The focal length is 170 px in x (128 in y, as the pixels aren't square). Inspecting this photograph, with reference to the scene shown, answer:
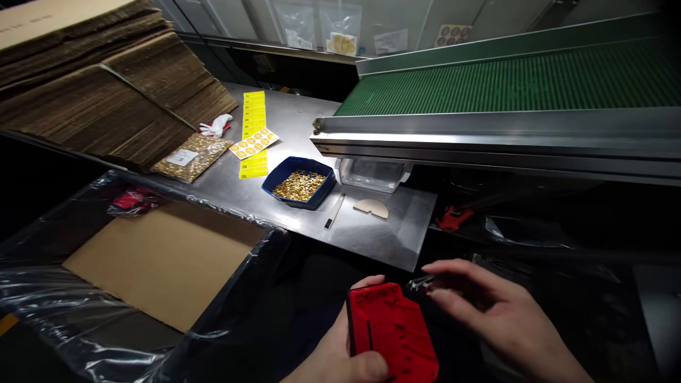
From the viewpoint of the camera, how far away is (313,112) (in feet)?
2.233

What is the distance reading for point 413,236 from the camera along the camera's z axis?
1.450ft

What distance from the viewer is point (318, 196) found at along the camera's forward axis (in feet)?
1.475

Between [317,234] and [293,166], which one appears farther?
[293,166]

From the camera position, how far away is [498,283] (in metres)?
0.167

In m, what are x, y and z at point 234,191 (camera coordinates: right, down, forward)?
(-0.350, 0.002, 0.523)

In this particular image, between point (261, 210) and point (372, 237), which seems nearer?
point (372, 237)

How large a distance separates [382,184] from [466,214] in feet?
1.006

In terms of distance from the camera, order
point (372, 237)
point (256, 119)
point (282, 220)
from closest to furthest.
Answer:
1. point (372, 237)
2. point (282, 220)
3. point (256, 119)

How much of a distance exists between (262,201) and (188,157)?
319 millimetres

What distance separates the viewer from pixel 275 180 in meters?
0.481

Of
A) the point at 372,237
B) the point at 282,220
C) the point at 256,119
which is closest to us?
the point at 372,237

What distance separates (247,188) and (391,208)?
0.447 m

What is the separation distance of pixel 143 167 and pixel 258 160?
35.9 centimetres

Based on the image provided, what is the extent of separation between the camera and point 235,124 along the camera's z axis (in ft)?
2.309

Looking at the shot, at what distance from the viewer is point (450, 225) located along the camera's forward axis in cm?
52.4

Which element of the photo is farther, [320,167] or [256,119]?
[256,119]

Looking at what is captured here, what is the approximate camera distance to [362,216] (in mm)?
470

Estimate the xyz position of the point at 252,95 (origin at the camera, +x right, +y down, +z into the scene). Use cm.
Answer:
(-42.6, -56.7, 75.6)

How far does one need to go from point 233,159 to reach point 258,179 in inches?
6.46

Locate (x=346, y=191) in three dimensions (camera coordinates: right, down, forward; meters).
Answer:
(-0.003, 0.000, 0.519)

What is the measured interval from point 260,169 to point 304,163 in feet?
0.557

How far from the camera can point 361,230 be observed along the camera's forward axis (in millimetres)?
459
